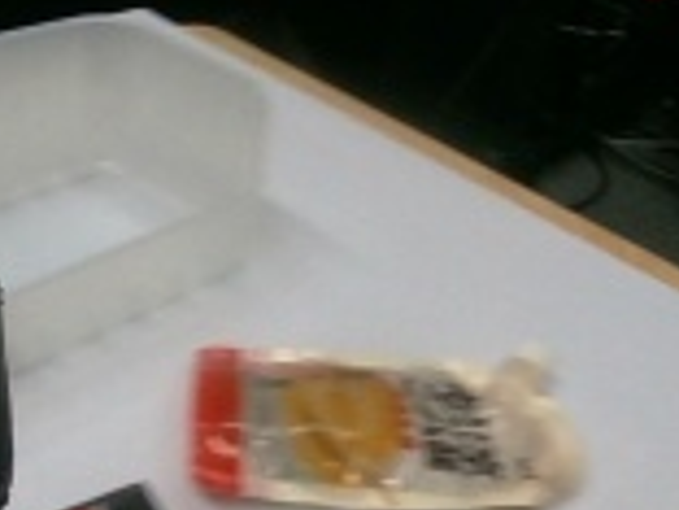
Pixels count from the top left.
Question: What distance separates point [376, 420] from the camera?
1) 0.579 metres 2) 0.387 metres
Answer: 2)

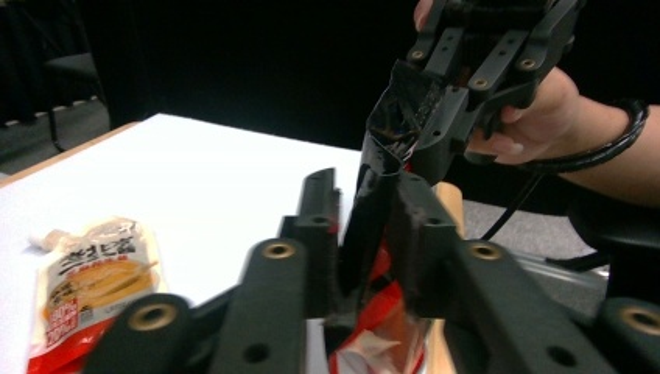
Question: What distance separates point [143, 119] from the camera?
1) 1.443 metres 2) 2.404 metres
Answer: 1)

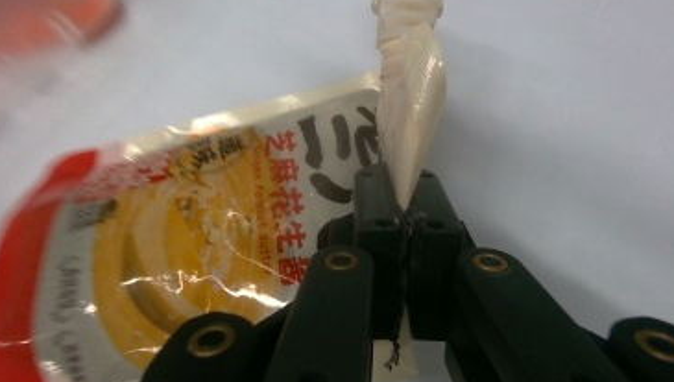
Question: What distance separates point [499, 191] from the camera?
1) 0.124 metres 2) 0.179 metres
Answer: 1)

